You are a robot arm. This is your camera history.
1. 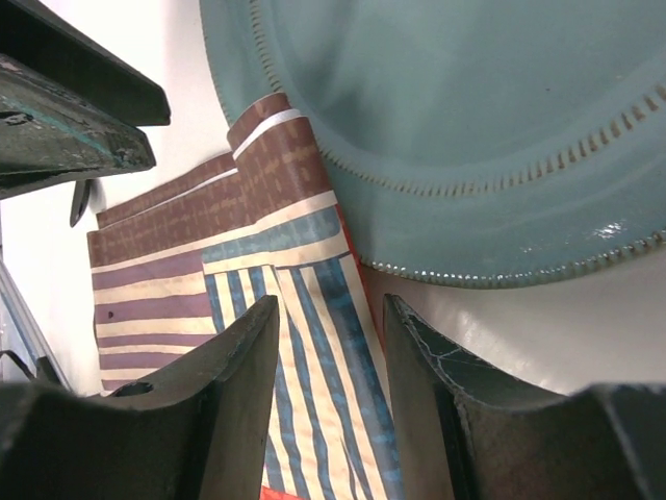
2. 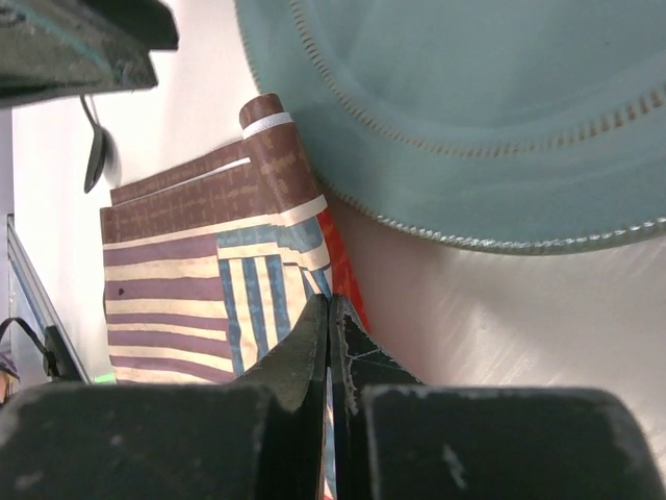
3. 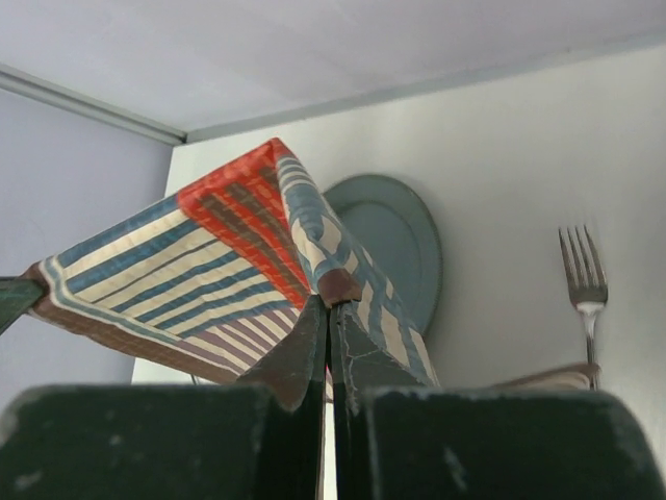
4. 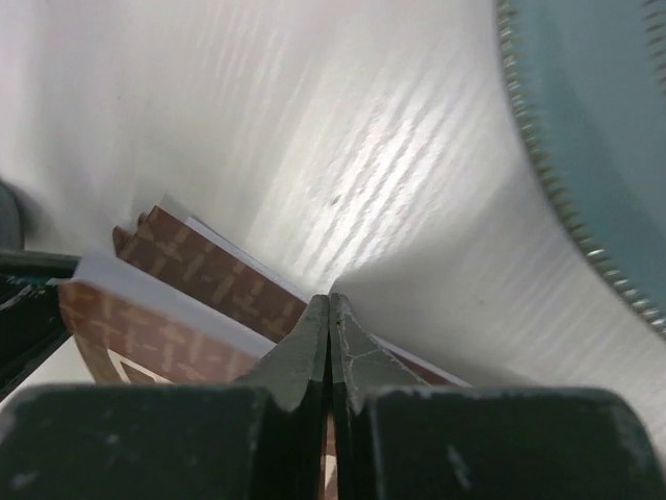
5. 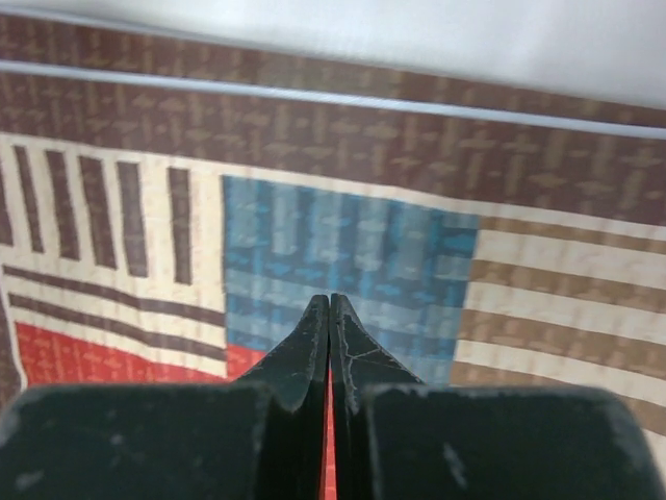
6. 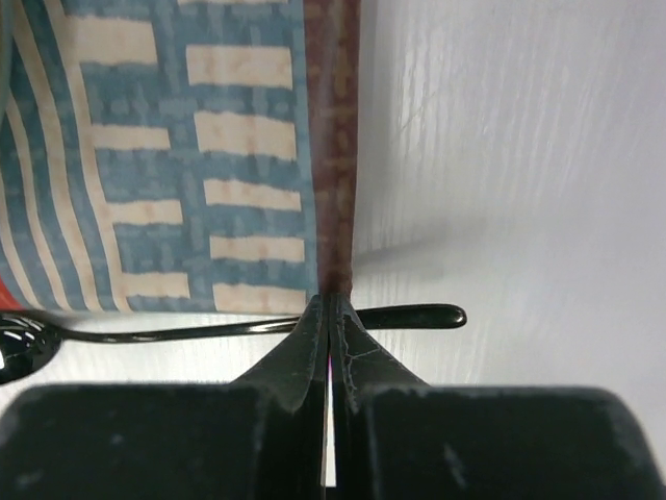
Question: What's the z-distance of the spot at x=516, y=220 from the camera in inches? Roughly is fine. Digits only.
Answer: 6

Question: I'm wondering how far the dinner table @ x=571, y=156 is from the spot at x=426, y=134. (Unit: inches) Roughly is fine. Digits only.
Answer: 2

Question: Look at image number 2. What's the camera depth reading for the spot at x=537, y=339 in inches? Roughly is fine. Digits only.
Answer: 6

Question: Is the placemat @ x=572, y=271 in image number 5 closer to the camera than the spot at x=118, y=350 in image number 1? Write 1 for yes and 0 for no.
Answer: 1

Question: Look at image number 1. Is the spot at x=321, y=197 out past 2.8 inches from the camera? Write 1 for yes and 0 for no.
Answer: 1

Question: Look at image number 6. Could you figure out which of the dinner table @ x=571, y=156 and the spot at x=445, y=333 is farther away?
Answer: spot at x=445, y=333

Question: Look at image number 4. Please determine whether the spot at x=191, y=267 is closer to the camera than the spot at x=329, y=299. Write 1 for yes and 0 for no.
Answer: 0

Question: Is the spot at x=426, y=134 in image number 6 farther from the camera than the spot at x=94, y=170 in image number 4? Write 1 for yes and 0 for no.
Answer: 0

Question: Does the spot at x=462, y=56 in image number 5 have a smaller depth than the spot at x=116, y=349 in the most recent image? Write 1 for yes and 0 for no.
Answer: 1

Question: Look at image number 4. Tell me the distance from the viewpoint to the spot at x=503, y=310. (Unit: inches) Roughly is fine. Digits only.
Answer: 5

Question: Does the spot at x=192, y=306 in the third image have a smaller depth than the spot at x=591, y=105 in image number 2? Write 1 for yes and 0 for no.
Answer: 0

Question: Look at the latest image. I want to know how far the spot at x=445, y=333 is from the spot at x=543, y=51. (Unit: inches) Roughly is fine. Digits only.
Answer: 4

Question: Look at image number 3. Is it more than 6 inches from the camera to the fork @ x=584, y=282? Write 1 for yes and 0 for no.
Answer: 1

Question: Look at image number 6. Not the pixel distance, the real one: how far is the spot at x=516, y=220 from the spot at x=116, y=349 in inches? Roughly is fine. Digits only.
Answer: 7

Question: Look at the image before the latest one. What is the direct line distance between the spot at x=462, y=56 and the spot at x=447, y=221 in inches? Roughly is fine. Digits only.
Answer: 2

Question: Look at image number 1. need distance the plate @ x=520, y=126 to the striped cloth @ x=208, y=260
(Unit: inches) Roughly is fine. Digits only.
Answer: 7

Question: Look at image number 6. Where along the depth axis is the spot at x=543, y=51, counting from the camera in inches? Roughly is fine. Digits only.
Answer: 5

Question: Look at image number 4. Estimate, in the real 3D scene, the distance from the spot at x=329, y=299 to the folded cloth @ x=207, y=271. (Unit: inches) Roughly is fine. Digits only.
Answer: 2

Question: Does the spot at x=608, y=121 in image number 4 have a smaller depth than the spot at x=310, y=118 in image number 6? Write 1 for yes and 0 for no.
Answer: 1

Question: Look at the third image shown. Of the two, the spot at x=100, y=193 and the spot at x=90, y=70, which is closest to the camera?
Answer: spot at x=90, y=70

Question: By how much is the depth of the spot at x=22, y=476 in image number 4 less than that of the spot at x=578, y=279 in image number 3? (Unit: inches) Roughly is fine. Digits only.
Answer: 12

